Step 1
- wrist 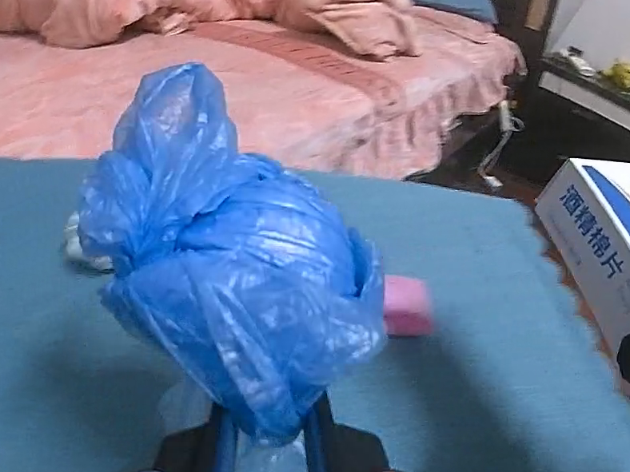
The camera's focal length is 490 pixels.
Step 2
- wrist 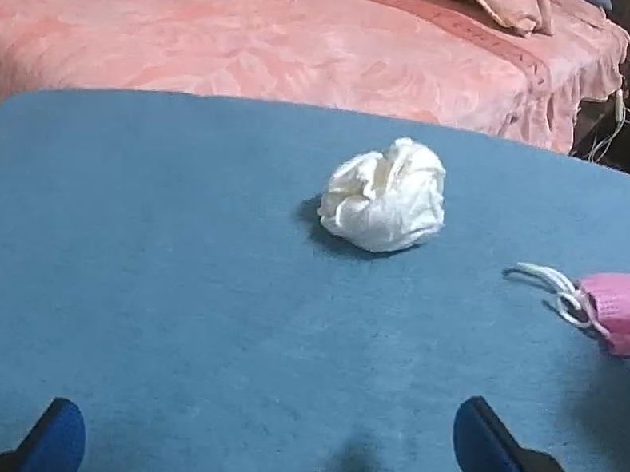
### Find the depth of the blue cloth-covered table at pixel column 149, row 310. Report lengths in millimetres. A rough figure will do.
182 mm

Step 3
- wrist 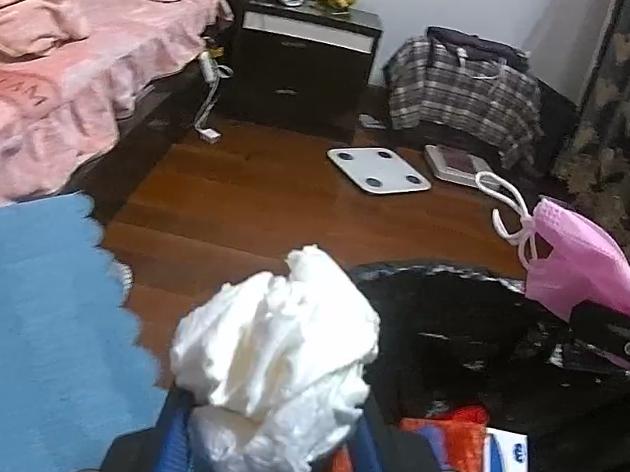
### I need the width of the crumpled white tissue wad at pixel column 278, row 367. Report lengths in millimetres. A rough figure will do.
49 mm

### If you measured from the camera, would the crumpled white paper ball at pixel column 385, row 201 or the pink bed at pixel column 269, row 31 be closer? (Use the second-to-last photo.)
The crumpled white paper ball

